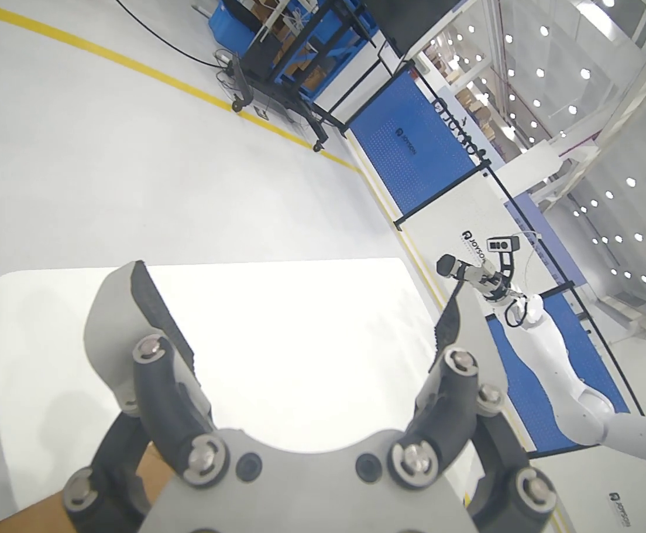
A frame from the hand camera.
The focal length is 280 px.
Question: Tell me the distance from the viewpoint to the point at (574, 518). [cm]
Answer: 257.4 centimetres.

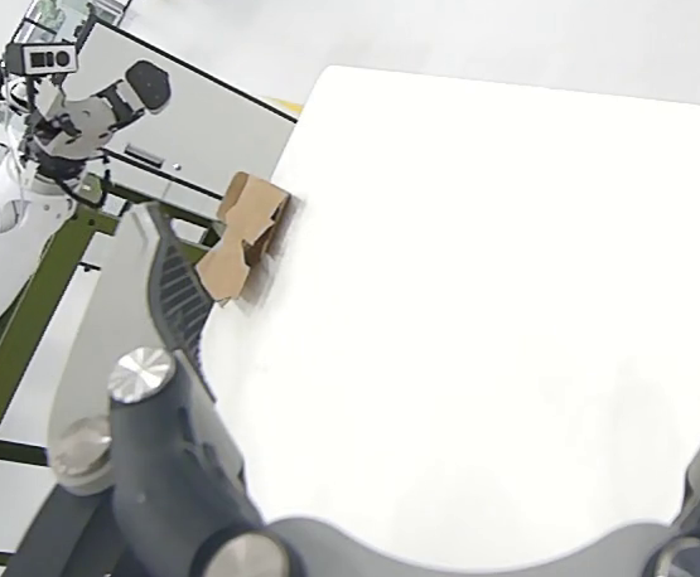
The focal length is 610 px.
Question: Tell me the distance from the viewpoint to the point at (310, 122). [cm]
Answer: 82.6 centimetres.

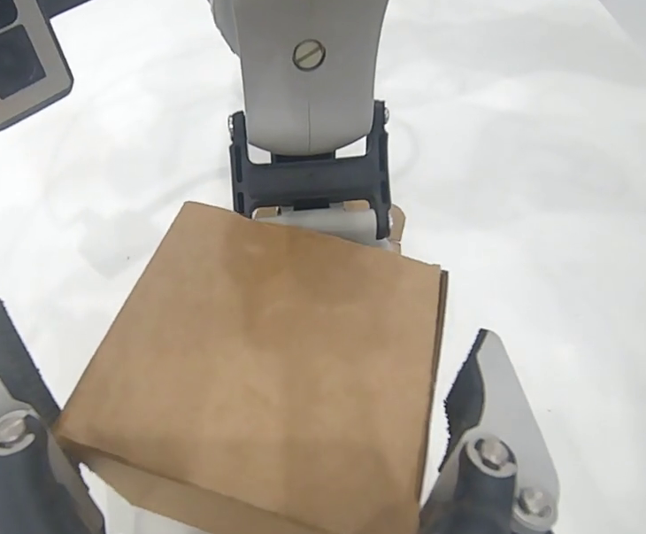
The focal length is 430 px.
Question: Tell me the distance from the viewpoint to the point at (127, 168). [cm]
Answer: 25.4 centimetres.

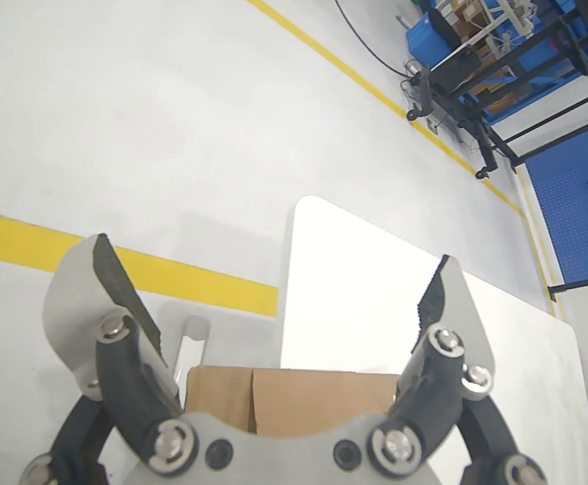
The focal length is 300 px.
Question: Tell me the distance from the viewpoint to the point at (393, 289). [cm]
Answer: 36.3 centimetres.

